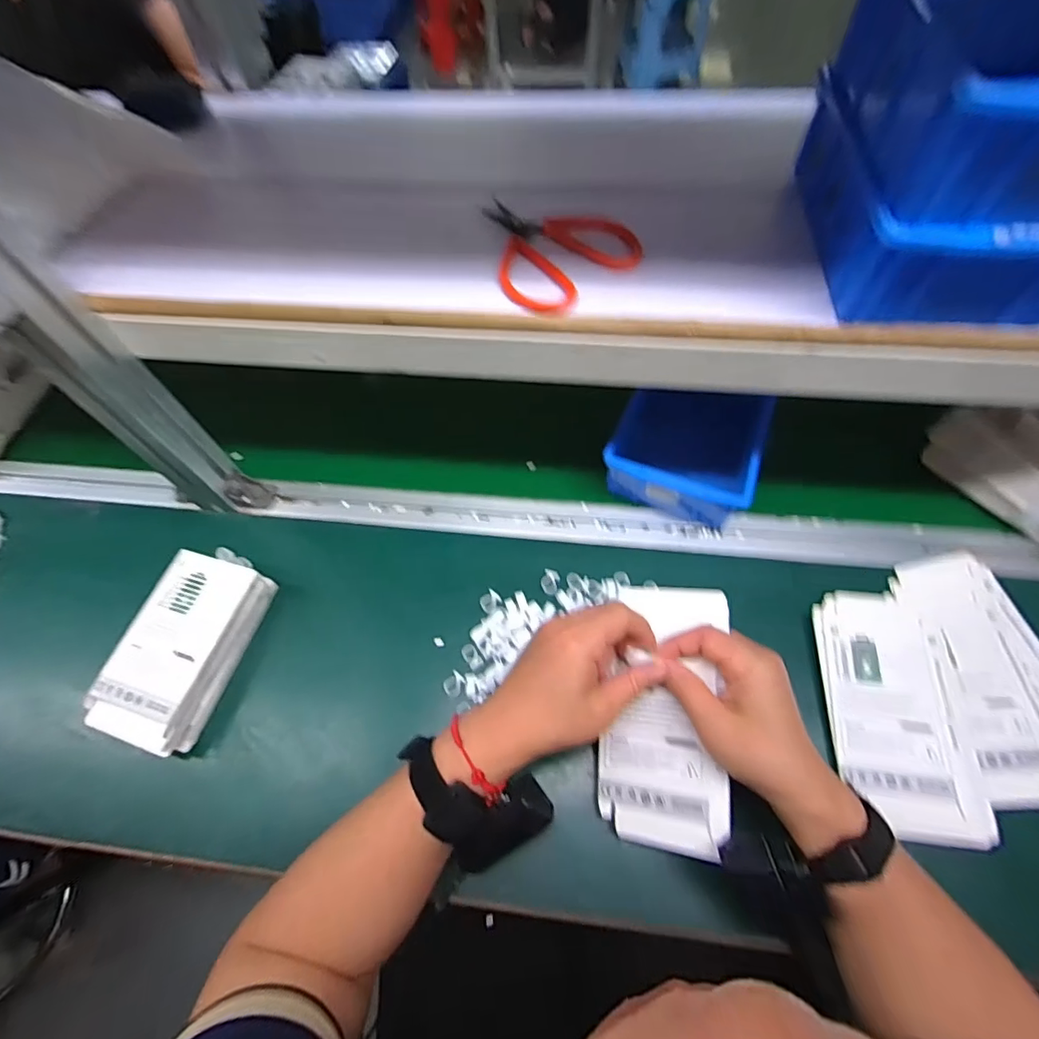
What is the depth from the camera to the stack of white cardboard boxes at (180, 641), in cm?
45.6
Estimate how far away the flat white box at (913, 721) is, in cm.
41.6
